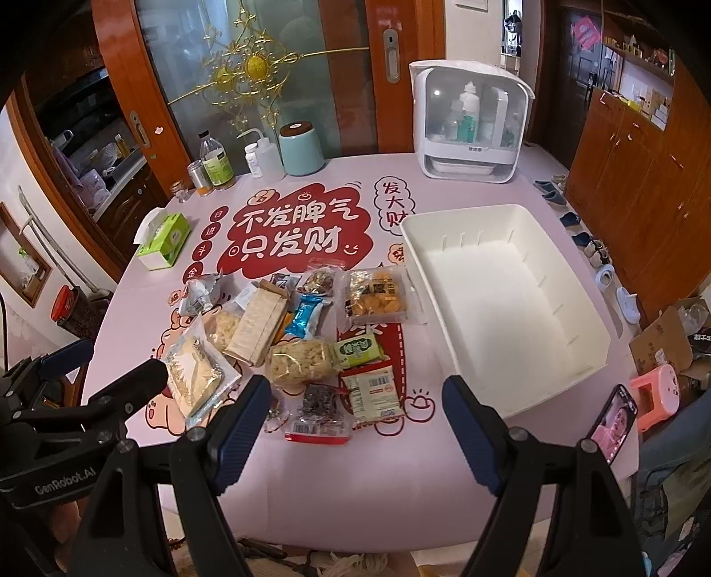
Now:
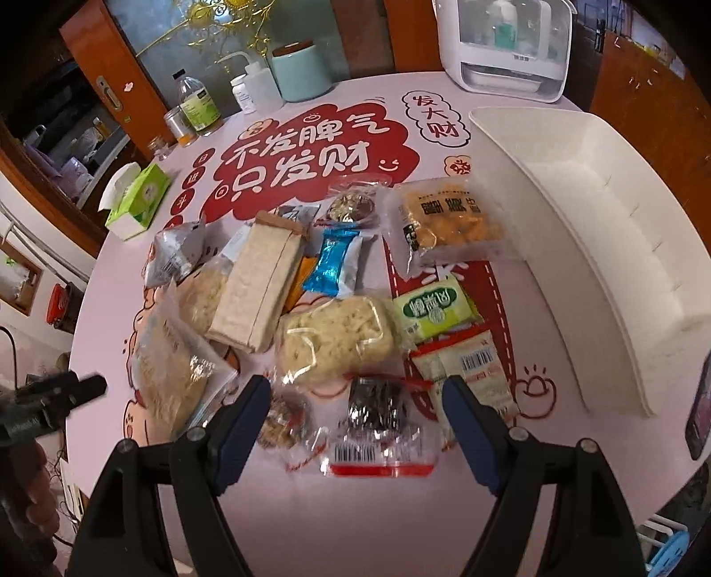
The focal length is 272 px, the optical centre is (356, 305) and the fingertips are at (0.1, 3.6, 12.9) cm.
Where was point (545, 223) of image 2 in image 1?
[429, 302]
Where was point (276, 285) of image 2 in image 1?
[269, 328]
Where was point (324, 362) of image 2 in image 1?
[292, 373]
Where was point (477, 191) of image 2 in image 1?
[398, 277]
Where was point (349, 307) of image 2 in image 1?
[309, 345]
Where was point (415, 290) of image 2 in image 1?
[349, 338]
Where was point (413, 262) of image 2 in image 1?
[349, 322]
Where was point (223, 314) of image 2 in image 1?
[235, 341]
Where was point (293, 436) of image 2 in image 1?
[271, 414]
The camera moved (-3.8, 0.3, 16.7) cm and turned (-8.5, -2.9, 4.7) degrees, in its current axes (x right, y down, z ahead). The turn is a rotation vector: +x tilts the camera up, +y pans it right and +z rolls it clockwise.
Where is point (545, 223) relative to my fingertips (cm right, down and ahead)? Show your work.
Same point in image 1: (429, 302)
Lens distortion: too large to triangulate
Estimated depth ≈ 16.8 cm
Right of the camera ≈ 14.8 cm
Down from the camera ≈ -6.4 cm
From the fingertips = (right, down, depth) - fingertips = (14.8, -6.4, 16.8) - (0.1, 3.6, 12.9) = (14.7, -10.0, 3.9) cm
Between the fingers? no
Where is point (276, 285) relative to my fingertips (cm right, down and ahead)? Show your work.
Same point in image 1: (269, 328)
Lens distortion: small
With the camera's turn undone = (269, 328) rotated by (8.5, 2.9, -4.7) degrees = (285, 294)
Shift in x = 285 - 276 = 9 px, too small to triangulate
Estimated depth ≈ 23.2 cm
Right of the camera ≈ -7.0 cm
Down from the camera ≈ -1.8 cm
From the fingertips = (right, down, depth) - fingertips = (-7.0, -1.8, 23.2) - (0.1, 3.6, 12.9) = (-7.1, -5.4, 10.3) cm
Between the fingers? no
